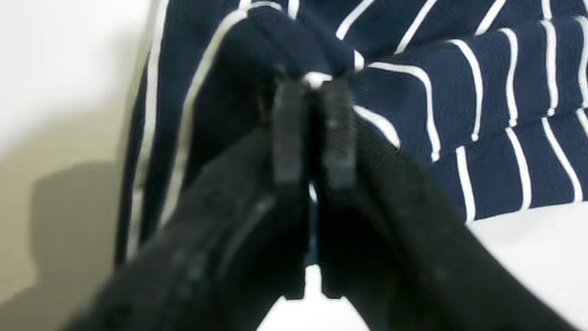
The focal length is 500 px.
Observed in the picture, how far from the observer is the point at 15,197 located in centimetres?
15.2

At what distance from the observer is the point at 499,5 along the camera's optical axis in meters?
0.220

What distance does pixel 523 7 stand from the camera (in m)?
0.230

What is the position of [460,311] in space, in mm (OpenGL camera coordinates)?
(20, -18, -60)

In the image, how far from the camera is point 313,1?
0.182m

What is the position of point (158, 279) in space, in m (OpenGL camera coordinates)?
(-0.018, -0.015, -0.069)

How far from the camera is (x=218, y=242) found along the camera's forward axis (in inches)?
2.99

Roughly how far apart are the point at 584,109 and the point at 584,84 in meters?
0.012

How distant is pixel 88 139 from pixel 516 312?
0.454 ft

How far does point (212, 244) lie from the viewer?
0.075m

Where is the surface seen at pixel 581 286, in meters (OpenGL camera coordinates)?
(0.142, -0.059, -0.241)

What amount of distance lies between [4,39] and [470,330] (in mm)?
155

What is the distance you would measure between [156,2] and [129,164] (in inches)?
2.21

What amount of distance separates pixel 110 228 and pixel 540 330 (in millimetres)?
135

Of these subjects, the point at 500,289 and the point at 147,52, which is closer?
the point at 500,289

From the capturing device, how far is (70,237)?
0.513 ft

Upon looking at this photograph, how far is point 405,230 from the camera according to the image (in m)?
0.074

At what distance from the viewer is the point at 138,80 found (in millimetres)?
167

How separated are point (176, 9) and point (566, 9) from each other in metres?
0.197

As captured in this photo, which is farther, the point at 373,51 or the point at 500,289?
the point at 373,51
